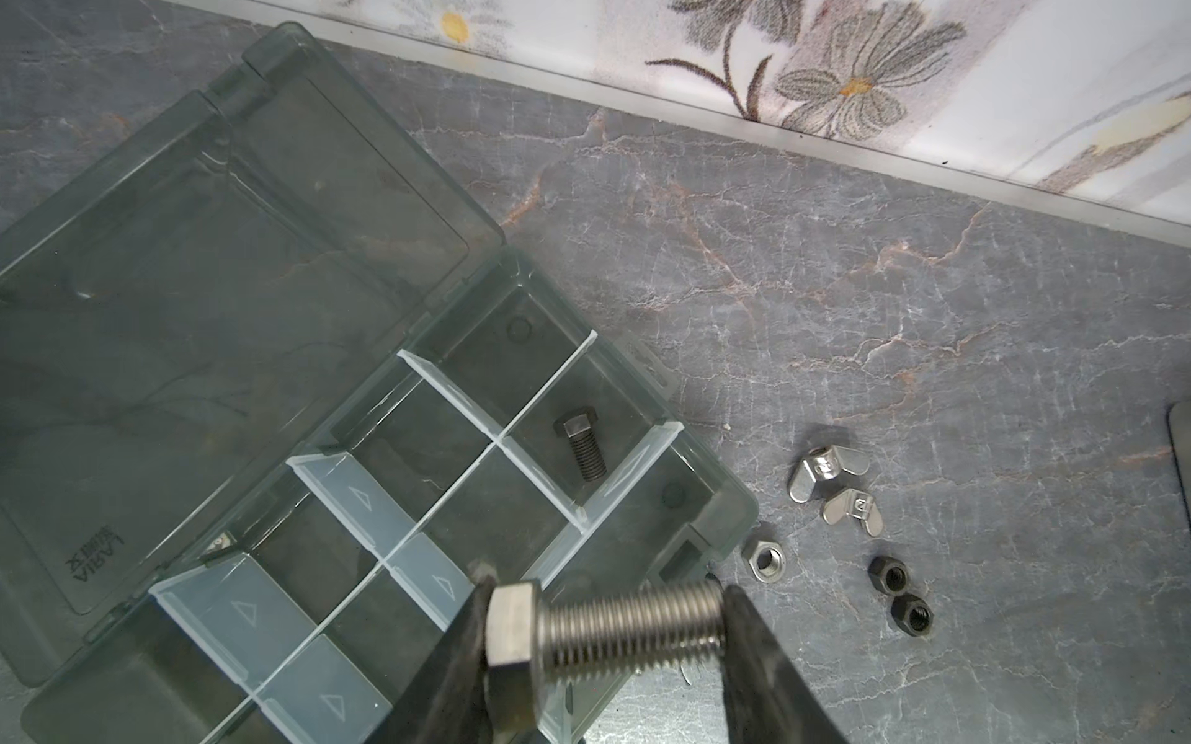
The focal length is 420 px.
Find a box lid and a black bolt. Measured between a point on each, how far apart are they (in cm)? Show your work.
Box lid: at (221, 277), depth ≈ 25.1 cm
Black bolt: at (572, 425), depth ≈ 24.2 cm
Difference in the image plane ≈ 22.9 cm
Depth difference = 25.1 − 24.2 = 0.9 cm
Distance = √(difference in the image plane² + depth difference²) = √(22.9² + 0.9²) = 22.9 cm
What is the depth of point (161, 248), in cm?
24.8
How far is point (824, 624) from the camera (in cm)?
27.7
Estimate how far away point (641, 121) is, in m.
0.298
